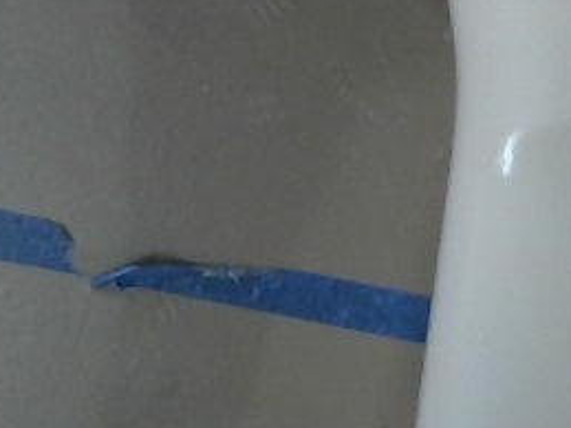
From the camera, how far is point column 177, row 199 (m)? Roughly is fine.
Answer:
Approximately 0.19 m
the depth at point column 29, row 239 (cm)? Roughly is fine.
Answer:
Approximately 20 cm
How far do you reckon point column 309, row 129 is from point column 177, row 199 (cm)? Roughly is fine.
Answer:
Approximately 3 cm
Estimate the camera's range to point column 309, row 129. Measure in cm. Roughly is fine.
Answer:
Approximately 19 cm
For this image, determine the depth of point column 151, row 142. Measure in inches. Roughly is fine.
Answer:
Approximately 8 in
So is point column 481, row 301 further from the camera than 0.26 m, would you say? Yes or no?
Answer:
No
